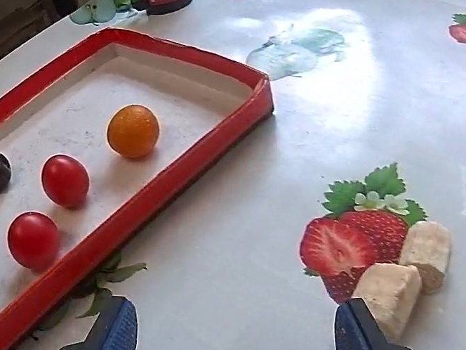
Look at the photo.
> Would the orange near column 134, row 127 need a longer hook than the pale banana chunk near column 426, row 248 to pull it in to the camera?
yes
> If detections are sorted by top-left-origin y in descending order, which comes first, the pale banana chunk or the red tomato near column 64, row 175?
the pale banana chunk
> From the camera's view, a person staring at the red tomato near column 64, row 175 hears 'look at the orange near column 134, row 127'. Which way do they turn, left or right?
right
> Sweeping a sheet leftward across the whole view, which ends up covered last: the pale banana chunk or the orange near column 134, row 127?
the orange
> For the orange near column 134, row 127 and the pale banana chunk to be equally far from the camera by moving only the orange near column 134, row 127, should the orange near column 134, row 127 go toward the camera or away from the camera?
toward the camera
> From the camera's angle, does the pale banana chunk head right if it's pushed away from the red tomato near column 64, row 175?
yes
